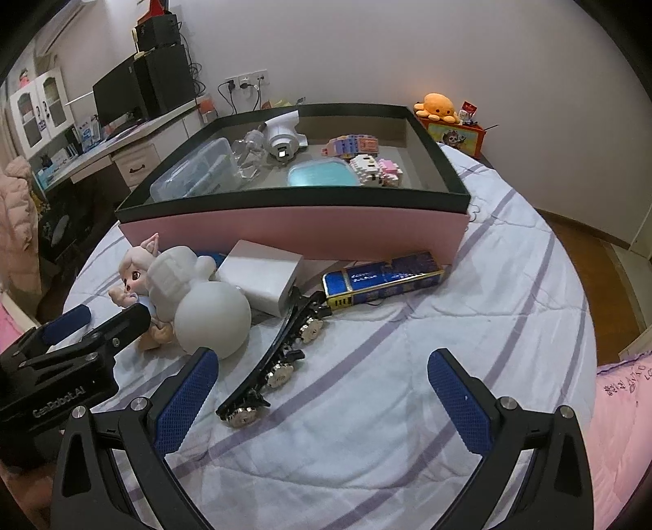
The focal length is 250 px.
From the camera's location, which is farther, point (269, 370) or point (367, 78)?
point (367, 78)

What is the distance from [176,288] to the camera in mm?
118

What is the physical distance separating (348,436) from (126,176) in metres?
1.352

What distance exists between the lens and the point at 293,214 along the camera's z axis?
150 millimetres

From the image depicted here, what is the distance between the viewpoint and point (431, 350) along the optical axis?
0.129 metres

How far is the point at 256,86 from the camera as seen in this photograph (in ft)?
3.211

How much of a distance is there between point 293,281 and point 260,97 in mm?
1329

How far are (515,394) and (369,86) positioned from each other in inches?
51.64

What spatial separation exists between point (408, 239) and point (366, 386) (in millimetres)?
94

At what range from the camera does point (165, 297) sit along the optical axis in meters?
0.116

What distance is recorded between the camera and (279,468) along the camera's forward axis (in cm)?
9.6

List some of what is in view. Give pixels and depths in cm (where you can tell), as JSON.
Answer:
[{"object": "white plug-shaped gadget", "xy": [283, 137], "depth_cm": 25.4}, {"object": "bed", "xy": [408, 347], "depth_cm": 13.3}, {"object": "pink box", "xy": [294, 228], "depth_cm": 15.8}, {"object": "clear case", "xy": [196, 173]}, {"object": "white block", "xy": [261, 281], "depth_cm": 14.7}, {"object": "teal pouch", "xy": [322, 175], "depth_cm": 18.1}]

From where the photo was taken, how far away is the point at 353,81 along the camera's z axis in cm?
93.0

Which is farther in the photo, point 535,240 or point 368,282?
point 535,240

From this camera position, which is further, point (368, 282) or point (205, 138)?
point (205, 138)

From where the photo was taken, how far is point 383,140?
298mm

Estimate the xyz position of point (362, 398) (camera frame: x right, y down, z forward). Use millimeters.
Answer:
(21, 61, 117)

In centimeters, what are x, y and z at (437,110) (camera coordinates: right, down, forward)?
(49.8, -72.5, 81.2)
